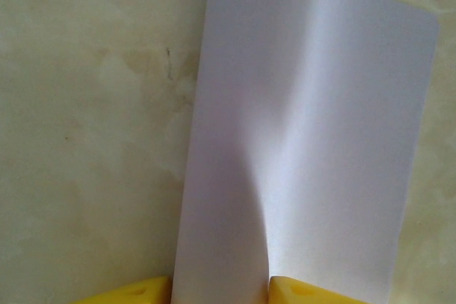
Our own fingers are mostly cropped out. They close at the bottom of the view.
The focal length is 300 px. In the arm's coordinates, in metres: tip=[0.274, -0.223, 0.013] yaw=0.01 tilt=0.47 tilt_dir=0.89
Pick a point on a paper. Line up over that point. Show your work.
Paper: at (312, 88)
Spot straight below the gripper: (218, 290)
Offset right in the picture ≈ 0.033 m
Offset up in the picture ≈ 0.066 m
Picture right, in the arm's axes = (cos(yaw), sin(yaw)) = (cos(0.01), sin(0.01)) = (1.000, 0.010)
Picture up, in the arm's axes = (-sin(yaw), cos(yaw)) = (-0.010, 1.000)
Move = offset right * picture right + offset up * picture up = 0.033 * (1.000, 0.010) + 0.066 * (-0.010, 1.000) = (0.032, 0.066) m
Goal = tip + move = (0.274, -0.223) + (0.032, 0.066) = (0.306, -0.157) m
Distance to move = sqrt(0.032^2 + 0.066^2) = 0.073 m
Lined up before the move (within 0.02 m)? 0.073 >= 0.02, so no
